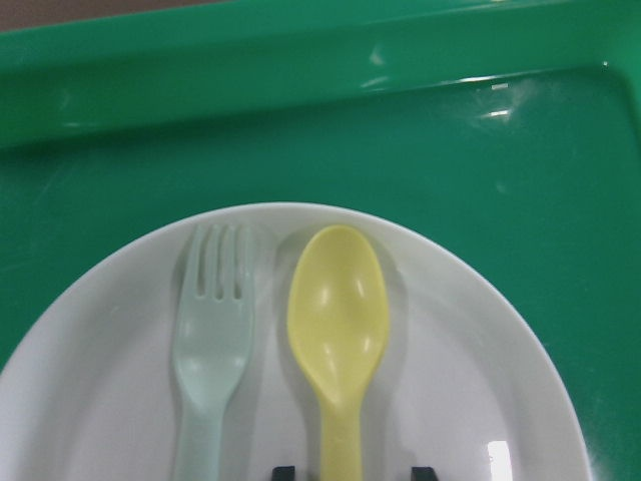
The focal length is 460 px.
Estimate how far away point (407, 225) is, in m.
0.168
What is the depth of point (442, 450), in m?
0.153
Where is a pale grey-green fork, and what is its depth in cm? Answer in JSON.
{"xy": [212, 332], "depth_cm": 15.1}
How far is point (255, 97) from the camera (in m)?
0.161
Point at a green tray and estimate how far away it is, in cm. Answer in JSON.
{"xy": [401, 150], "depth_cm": 17.1}
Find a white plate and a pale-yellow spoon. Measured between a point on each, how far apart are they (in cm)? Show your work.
White plate: at (471, 381), depth ≈ 15.6 cm
Pale-yellow spoon: at (340, 321), depth ≈ 15.1 cm
Offset in the image plane ≈ 4.9 cm
Depth offset = 15.6 - 15.1 = 0.5 cm
Straight-line distance = √(offset in the image plane² + depth offset²) = √(4.9² + 0.5²) = 4.9 cm
